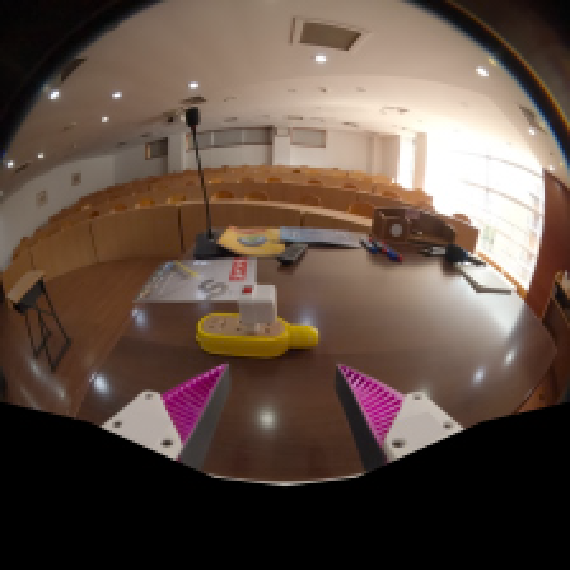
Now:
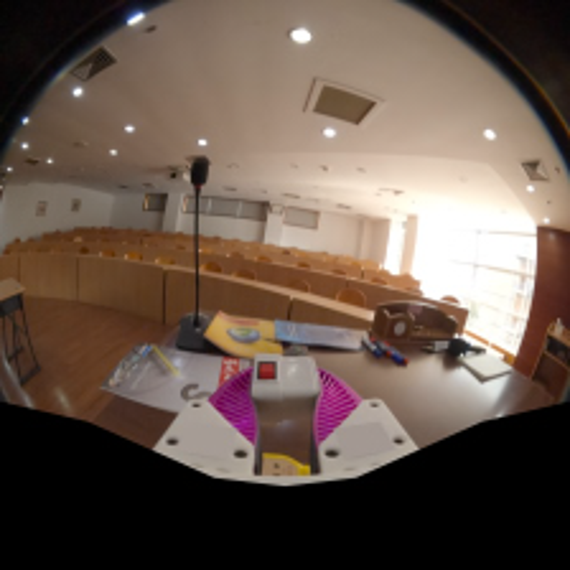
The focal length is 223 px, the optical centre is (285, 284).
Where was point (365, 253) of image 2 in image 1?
[377, 168]
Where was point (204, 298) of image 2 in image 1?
[218, 221]
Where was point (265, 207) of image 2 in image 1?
[270, 131]
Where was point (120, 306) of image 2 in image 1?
[140, 252]
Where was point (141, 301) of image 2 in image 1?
[159, 241]
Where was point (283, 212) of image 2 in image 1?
[289, 133]
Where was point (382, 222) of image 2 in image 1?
[392, 138]
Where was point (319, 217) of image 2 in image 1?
[326, 135]
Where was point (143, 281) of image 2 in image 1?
[158, 222]
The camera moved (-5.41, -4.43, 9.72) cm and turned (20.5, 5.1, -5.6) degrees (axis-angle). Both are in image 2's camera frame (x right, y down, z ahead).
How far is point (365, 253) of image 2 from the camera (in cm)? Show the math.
Same point in image 1: (377, 168)
Lens distortion: too large to triangulate
Depth ≈ 745.5 cm
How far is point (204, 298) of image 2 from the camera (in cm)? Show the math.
Same point in image 1: (218, 221)
Lens distortion: small
With the camera's turn undone = (218, 221) rotated by (-20.5, -5.1, 5.6) degrees = (201, 295)
Parallax in x = 201 - 204 = -3 px, too small to triangulate
Depth ≈ 244.1 cm
